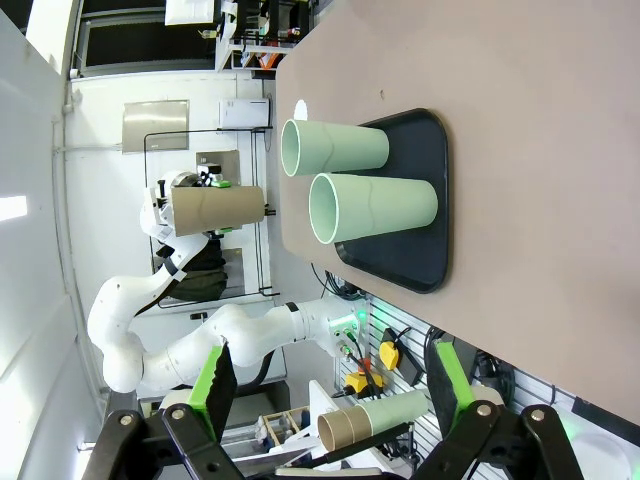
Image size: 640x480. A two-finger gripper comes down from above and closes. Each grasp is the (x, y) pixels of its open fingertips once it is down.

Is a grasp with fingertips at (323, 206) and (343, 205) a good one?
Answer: Yes

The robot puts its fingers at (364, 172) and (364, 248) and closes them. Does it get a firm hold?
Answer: No

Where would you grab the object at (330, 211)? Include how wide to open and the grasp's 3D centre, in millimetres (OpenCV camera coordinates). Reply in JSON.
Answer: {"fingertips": [[347, 169], [351, 243]], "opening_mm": 90, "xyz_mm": [33, -52, 437]}

